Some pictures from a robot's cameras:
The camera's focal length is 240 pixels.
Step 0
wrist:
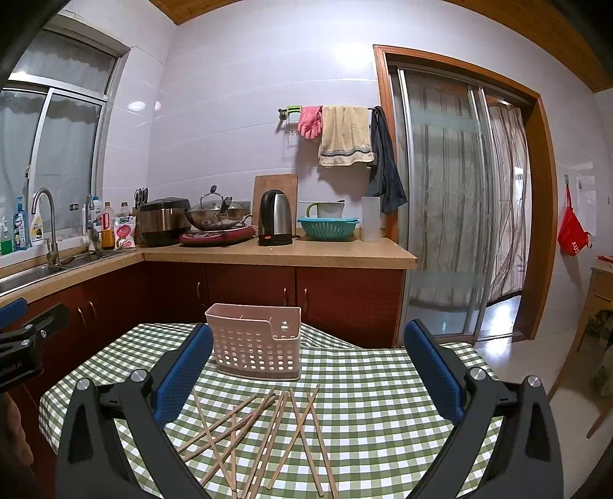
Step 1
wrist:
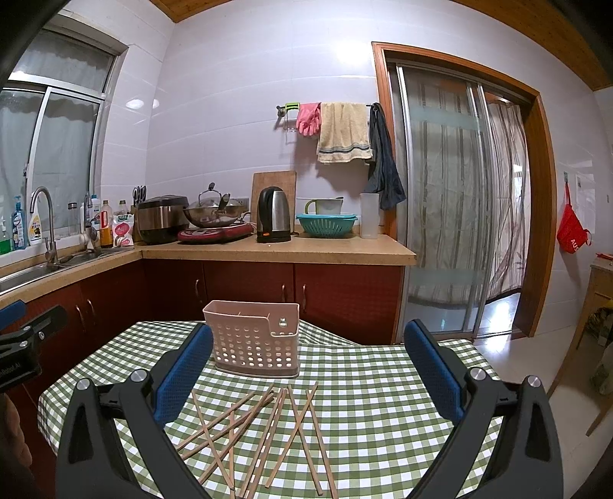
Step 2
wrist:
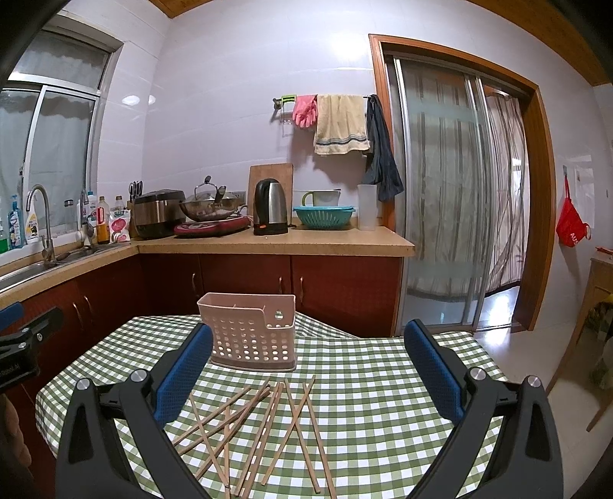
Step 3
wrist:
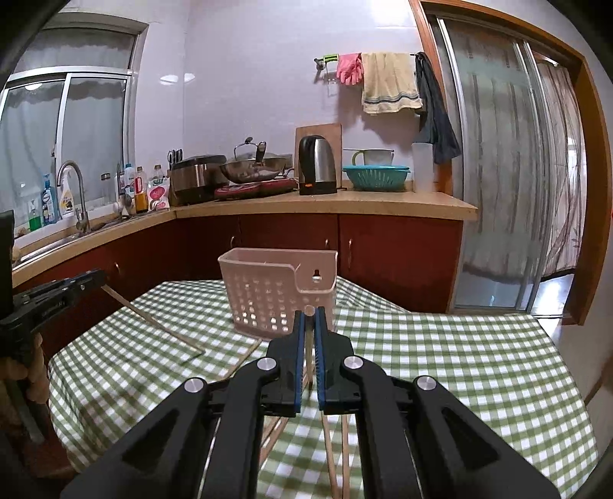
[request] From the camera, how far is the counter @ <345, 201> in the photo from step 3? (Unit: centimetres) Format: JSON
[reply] {"value_cm": 64.8}
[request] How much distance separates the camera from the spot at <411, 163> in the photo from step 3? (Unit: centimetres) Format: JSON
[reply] {"value_cm": 102.9}
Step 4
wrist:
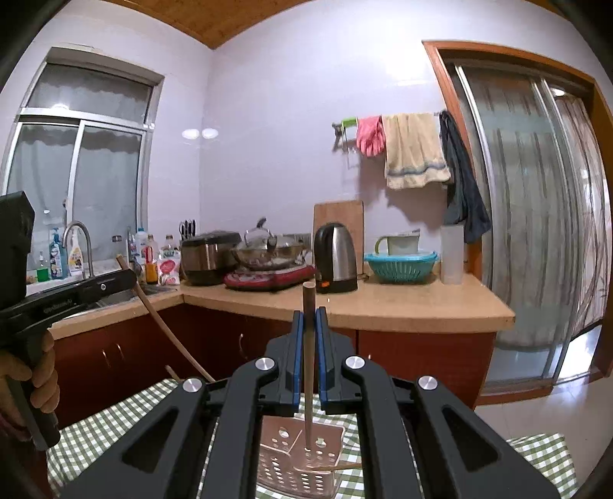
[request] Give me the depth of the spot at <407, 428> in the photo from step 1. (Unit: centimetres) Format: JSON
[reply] {"value_cm": 28.5}
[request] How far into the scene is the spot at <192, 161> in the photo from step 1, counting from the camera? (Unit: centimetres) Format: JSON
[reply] {"value_cm": 134.3}
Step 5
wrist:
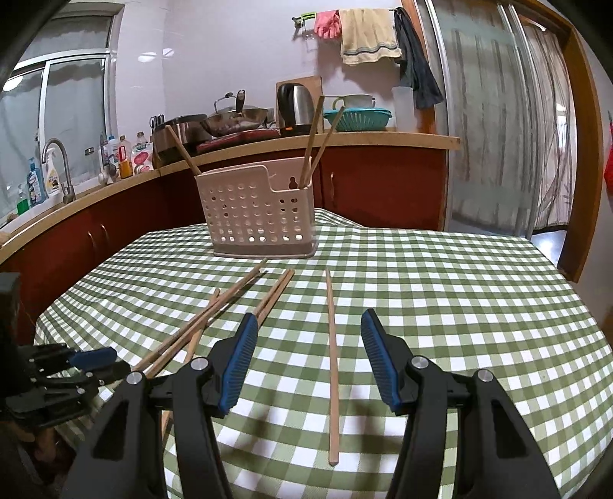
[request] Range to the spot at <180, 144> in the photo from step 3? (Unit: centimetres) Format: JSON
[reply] {"value_cm": 143.3}
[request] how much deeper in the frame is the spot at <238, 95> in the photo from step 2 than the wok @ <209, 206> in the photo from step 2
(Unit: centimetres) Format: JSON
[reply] {"value_cm": 21.3}
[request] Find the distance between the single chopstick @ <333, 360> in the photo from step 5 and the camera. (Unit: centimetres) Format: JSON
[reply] {"value_cm": 18.9}
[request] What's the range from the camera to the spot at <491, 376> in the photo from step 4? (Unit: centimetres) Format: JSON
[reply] {"value_cm": 105.4}
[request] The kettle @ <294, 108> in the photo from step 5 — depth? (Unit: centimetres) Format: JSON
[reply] {"value_cm": 73.1}
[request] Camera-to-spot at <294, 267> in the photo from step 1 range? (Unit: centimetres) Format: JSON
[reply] {"value_cm": 80.2}
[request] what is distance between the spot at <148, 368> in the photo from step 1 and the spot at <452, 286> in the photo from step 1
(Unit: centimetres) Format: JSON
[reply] {"value_cm": 185.0}
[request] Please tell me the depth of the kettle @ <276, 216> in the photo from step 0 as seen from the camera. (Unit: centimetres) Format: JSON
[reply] {"value_cm": 94.5}
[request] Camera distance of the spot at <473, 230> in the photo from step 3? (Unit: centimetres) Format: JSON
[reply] {"value_cm": 123.1}
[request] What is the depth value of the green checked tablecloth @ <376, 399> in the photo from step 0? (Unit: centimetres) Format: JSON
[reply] {"value_cm": 37.4}
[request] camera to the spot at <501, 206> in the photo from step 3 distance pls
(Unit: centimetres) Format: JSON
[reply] {"value_cm": 110.2}
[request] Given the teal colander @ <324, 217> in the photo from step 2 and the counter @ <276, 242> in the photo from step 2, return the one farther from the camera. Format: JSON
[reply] {"value": "teal colander"}
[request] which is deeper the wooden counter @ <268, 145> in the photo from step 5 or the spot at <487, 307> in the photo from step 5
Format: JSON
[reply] {"value": "wooden counter @ <268, 145> in the photo from step 5"}
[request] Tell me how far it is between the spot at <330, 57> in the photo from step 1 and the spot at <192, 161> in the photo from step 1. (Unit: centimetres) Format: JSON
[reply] {"value_cm": 115.0}
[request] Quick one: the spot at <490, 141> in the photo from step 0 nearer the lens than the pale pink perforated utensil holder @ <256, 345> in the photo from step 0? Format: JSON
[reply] {"value": false}
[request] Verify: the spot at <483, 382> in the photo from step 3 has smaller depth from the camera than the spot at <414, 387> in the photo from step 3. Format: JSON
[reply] {"value": false}
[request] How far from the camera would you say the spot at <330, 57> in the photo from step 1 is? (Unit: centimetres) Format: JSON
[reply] {"value_cm": 108.6}
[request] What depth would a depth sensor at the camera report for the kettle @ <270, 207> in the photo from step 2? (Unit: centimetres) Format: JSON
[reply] {"value_cm": 92.0}
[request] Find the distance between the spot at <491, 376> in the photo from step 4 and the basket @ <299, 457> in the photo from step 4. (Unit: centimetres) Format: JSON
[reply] {"value_cm": 155.9}
